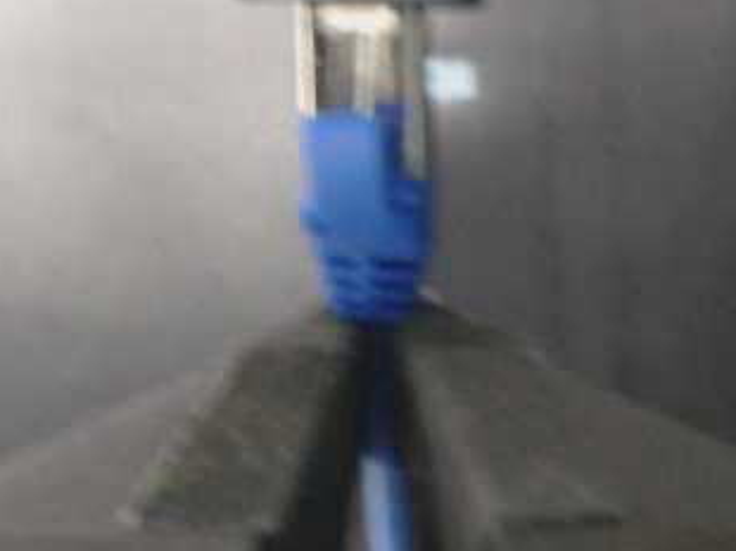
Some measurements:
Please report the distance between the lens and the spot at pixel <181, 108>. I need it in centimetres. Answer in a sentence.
The spot at pixel <181, 108> sits 22.4 centimetres from the camera.

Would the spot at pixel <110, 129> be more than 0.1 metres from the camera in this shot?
yes

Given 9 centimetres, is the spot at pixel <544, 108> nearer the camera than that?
no

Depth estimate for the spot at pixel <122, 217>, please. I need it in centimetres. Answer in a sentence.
The depth of the spot at pixel <122, 217> is 22.1 centimetres.

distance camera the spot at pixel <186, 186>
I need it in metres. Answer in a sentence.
The spot at pixel <186, 186> lies at roughly 0.221 metres from the camera.

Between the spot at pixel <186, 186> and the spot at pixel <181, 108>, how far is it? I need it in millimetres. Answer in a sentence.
The distance of the spot at pixel <181, 108> from the spot at pixel <186, 186> is about 12 millimetres.

